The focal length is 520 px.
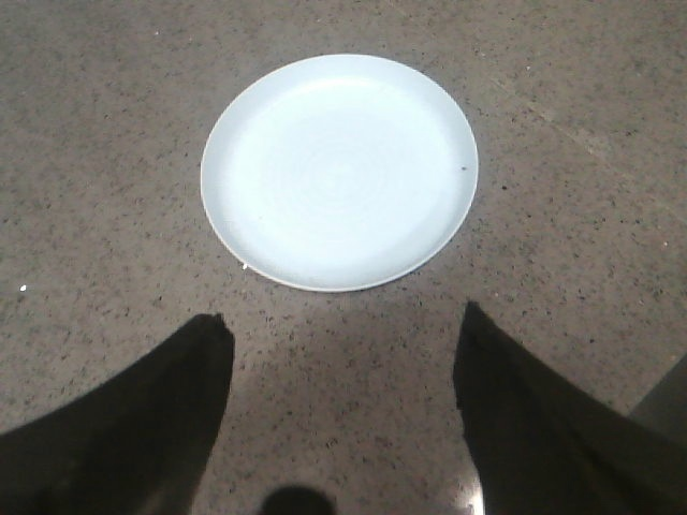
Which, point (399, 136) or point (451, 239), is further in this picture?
point (399, 136)

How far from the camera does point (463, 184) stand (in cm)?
34.3

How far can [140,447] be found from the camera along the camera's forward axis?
0.08m

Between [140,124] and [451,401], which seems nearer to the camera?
[451,401]

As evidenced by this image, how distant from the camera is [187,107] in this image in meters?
0.40

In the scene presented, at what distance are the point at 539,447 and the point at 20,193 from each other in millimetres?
402

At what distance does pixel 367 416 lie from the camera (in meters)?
0.30

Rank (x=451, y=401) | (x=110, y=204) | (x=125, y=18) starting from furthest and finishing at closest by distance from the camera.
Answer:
(x=125, y=18), (x=110, y=204), (x=451, y=401)

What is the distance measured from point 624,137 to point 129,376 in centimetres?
36.6

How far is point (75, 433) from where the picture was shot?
70mm

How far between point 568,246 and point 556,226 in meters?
0.01

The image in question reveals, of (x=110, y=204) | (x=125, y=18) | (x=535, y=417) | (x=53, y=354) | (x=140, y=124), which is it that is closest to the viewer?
(x=535, y=417)

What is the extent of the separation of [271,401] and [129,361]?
0.09 meters

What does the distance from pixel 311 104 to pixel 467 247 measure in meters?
0.15

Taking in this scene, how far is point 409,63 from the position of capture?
0.40 metres

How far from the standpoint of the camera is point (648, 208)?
0.34m

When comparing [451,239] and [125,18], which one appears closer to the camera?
[451,239]

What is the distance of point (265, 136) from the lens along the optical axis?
37.7 centimetres

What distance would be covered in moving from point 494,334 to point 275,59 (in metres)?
0.36

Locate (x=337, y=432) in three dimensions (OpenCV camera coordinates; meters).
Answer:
(-0.004, 0.112, 0.296)

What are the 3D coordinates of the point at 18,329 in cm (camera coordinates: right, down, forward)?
(-20.6, 6.1, 33.6)

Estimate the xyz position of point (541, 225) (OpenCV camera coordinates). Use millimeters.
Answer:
(126, -5, 338)

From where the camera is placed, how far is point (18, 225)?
369 mm
